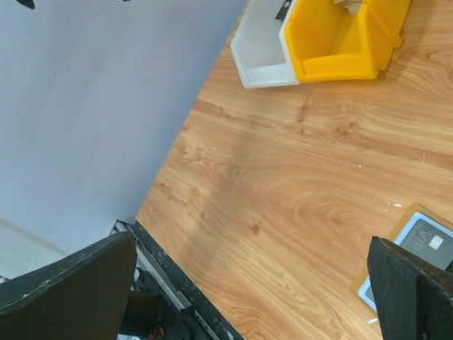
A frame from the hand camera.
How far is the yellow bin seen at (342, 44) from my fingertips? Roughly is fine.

That's about 45 centimeters.

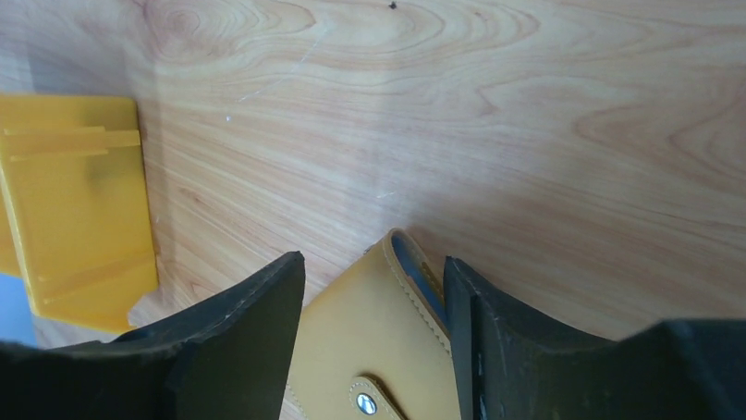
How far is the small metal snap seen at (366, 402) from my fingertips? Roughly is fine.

That's about 6 centimeters.

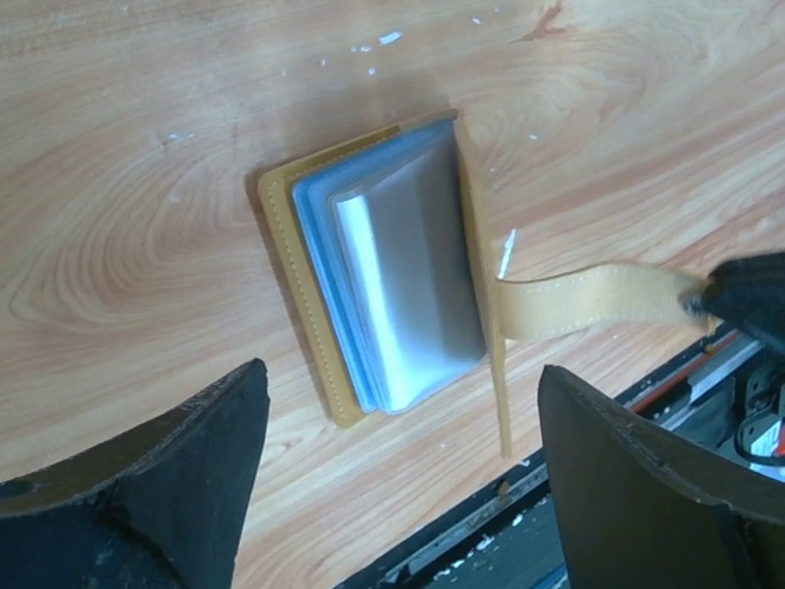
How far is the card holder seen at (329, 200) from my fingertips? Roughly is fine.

That's about 7 centimeters.

